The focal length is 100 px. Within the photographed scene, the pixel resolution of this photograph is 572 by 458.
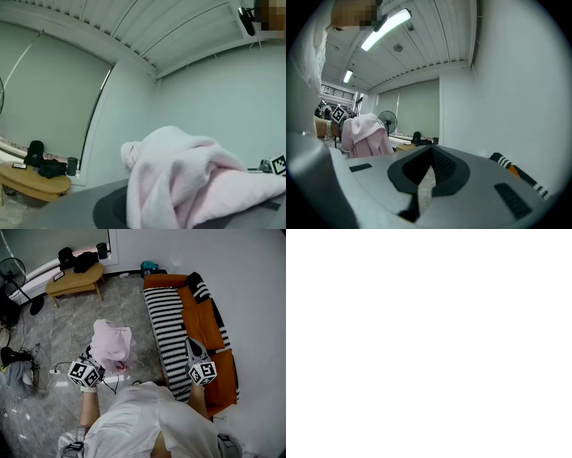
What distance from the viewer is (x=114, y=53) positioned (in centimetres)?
176.0

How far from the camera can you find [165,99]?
1.819m

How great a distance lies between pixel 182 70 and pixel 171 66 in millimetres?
228

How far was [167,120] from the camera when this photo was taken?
62.19 inches

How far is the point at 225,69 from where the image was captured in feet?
3.302

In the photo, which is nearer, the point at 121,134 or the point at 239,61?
the point at 239,61

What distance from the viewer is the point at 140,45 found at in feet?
5.652

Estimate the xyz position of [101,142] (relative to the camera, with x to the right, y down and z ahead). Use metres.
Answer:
(-0.664, 0.427, 1.456)

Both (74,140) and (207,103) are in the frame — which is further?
(74,140)

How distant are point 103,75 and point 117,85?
0.374 meters

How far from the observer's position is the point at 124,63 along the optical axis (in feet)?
6.097

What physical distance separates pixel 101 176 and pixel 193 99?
6.192 feet

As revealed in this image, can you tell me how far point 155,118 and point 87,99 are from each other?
127.5 cm

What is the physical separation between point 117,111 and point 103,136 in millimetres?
475

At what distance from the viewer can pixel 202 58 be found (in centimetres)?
143.7

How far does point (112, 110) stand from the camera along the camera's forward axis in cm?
162.2

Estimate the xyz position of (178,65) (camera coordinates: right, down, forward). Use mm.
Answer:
(639, -950, 1693)

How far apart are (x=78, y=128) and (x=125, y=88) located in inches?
41.94

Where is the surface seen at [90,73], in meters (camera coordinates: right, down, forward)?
(-0.957, -0.748, 1.658)

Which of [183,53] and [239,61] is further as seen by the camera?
[183,53]

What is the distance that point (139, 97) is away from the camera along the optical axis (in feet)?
6.444
